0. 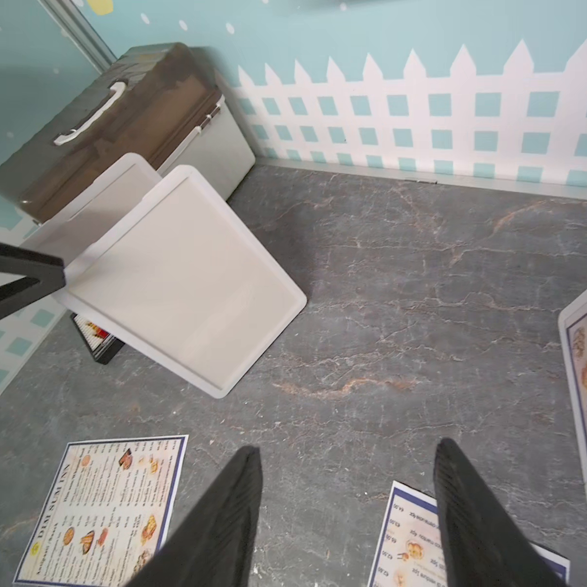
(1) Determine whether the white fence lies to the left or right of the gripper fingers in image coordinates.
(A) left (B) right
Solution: B
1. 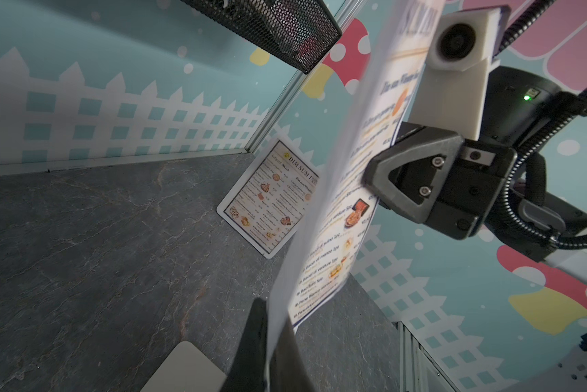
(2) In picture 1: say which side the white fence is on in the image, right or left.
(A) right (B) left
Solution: B
